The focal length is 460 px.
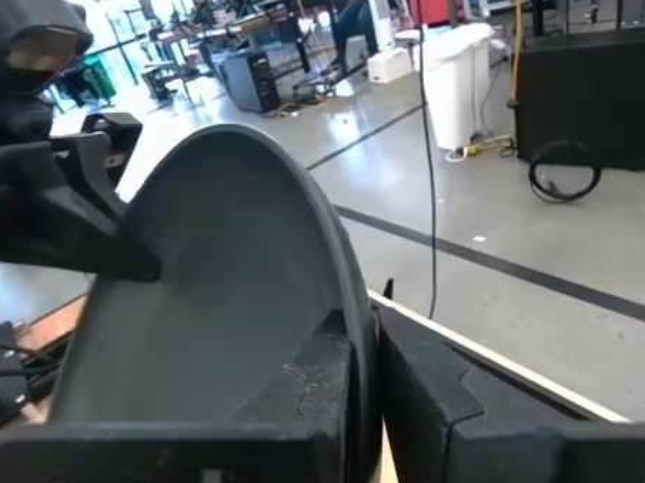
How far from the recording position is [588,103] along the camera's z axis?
2.04m

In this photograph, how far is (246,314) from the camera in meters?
0.16

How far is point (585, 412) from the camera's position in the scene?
31.4 cm

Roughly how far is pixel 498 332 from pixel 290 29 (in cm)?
390.1

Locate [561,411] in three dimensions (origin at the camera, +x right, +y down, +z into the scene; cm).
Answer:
(16.8, 11.9, 32.0)

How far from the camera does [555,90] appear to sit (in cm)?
208.2

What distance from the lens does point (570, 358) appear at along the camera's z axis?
138.9cm

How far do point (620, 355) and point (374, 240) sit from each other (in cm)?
112.6

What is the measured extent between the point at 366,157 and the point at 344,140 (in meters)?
0.40

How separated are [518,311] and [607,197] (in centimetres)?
81.5

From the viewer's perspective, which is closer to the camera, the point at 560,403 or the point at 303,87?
the point at 560,403

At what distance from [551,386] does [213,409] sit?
28.7 cm

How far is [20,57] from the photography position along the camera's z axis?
200 millimetres

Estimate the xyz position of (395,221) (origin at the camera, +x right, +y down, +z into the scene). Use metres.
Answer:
(0.362, -0.098, 2.282)

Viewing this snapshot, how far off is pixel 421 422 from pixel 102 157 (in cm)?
22.4

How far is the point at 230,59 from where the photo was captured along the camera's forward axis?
177.60 inches

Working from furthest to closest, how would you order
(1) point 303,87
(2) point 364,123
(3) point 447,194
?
(1) point 303,87 > (2) point 364,123 > (3) point 447,194

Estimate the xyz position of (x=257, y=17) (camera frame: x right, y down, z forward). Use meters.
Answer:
(-0.611, -2.111, 4.365)

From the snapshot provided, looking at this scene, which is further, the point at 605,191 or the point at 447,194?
the point at 447,194

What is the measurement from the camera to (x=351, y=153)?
10.378 ft

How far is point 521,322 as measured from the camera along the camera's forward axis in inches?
61.17

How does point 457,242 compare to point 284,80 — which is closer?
point 457,242

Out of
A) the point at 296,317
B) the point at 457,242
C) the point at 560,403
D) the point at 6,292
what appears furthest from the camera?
the point at 6,292
